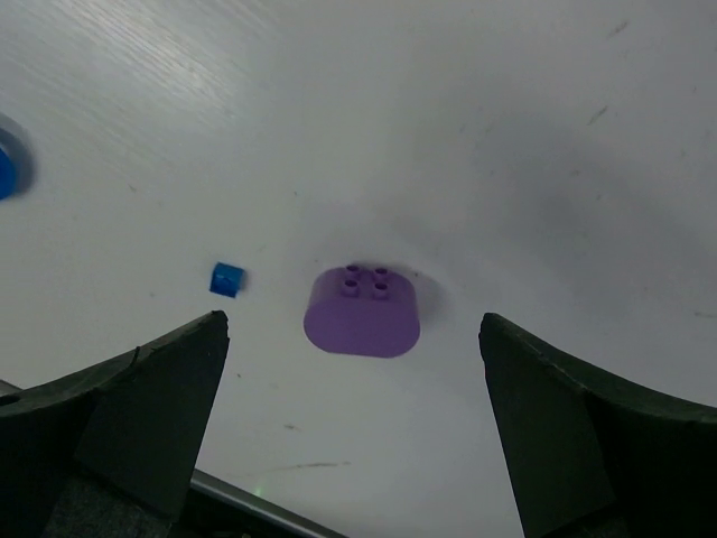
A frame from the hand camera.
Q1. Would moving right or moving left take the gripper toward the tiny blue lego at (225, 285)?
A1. left

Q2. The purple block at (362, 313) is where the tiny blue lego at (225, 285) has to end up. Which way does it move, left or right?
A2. right

